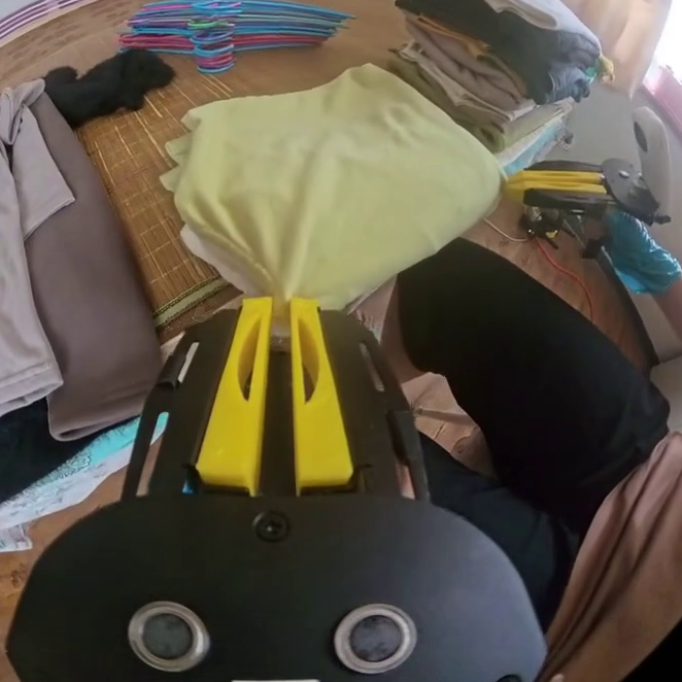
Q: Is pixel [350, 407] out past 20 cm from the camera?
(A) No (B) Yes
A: A
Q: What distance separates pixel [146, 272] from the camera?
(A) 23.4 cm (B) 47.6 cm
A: A
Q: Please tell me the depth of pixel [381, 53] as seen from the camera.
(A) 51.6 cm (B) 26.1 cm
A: A
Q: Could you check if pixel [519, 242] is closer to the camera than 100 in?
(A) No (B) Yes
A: B
